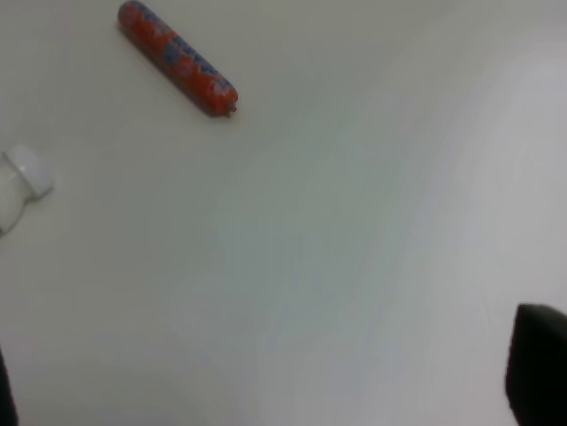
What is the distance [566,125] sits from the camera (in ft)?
1.590

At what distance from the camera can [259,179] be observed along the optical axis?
46.8 cm

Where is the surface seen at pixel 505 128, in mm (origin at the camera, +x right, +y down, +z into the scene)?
(178, -68, 486)

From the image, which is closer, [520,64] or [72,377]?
[72,377]

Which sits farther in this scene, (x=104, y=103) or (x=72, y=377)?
(x=104, y=103)

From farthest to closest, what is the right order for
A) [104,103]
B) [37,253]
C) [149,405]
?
[104,103], [37,253], [149,405]

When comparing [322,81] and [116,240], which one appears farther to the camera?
[322,81]

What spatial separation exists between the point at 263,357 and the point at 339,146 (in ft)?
0.610

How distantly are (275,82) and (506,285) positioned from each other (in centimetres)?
25.8

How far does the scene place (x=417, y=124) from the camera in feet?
1.619

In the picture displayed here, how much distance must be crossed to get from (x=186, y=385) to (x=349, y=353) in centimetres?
10.4

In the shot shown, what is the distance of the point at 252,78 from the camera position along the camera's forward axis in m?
0.533

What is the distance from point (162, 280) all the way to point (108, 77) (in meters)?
0.218

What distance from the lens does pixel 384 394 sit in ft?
1.205

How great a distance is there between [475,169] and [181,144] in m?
0.233

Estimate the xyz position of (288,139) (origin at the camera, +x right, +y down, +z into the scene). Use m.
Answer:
(0.004, -0.060, 0.491)

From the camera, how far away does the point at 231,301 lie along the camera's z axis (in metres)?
0.408

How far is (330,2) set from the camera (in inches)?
23.17

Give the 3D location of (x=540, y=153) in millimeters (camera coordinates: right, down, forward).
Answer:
(200, -46, 469)

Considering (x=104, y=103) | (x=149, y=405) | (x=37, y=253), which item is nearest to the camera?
(x=149, y=405)

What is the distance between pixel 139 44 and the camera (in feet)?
1.855

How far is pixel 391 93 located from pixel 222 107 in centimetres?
14.4

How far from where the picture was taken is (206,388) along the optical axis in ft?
1.231
